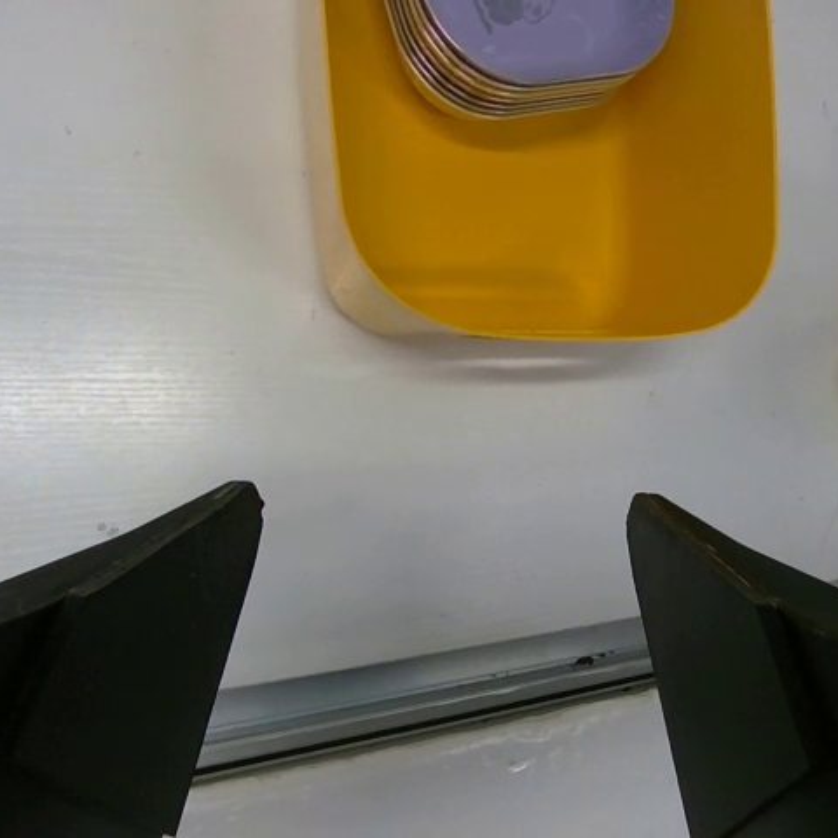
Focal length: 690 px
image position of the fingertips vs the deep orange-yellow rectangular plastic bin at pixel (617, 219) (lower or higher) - Lower.
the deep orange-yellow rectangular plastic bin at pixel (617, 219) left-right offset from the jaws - Right: 9.3 centimetres.
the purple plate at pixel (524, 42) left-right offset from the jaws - Right: 3.1 centimetres.
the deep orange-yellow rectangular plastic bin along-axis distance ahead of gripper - 27.5 centimetres.
